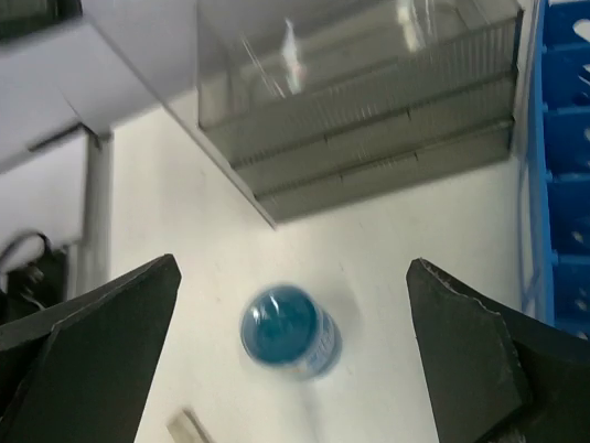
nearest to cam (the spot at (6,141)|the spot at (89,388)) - The spot at (89,388)
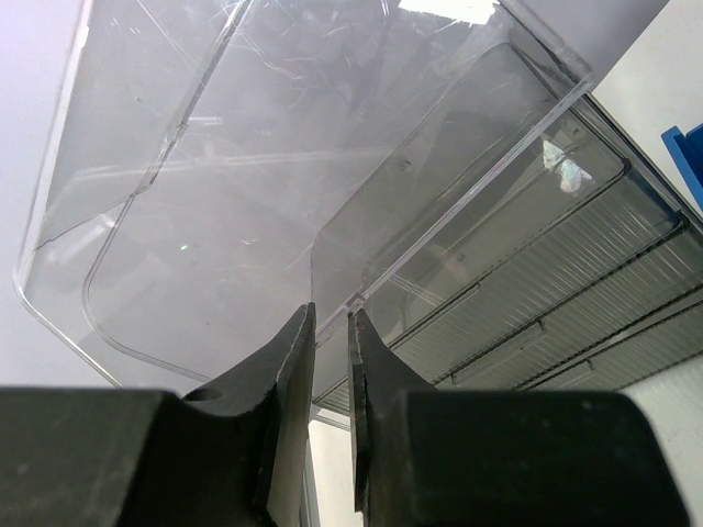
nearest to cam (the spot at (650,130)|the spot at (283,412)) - The spot at (283,412)
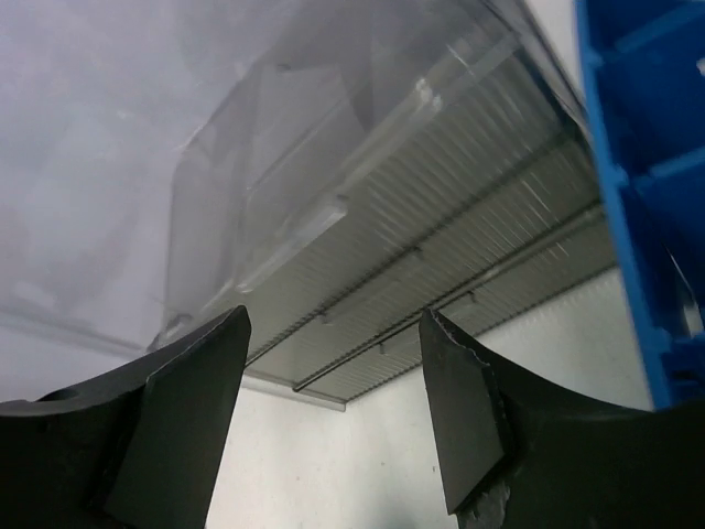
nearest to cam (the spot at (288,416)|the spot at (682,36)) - The spot at (682,36)
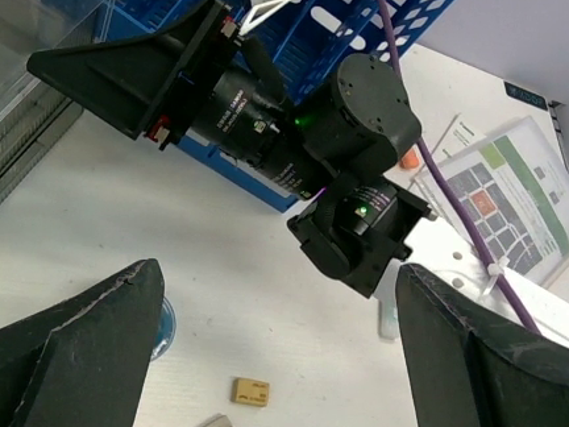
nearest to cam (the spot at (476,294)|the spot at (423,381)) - The spot at (423,381)
